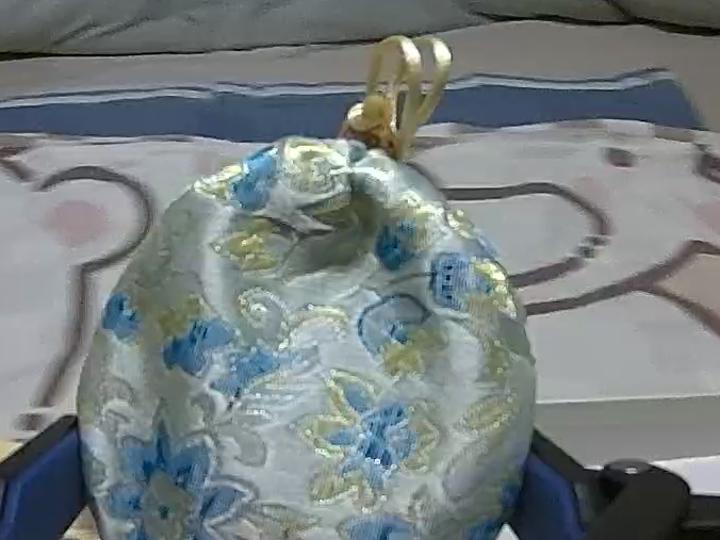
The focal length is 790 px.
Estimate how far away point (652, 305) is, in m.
0.45
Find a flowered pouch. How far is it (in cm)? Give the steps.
Location: (307, 389)
Edges: (81, 431), (519, 305)
Apparent size = √((519 − 81)² + (431 − 305)²) = 456 px
Physical size ≈ 7.4 cm
Depth = focal length × physical size / apparent size = 790 × 7.4 / 456 = 12.8 cm
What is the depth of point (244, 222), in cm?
12.6
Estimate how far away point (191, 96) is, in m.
0.65
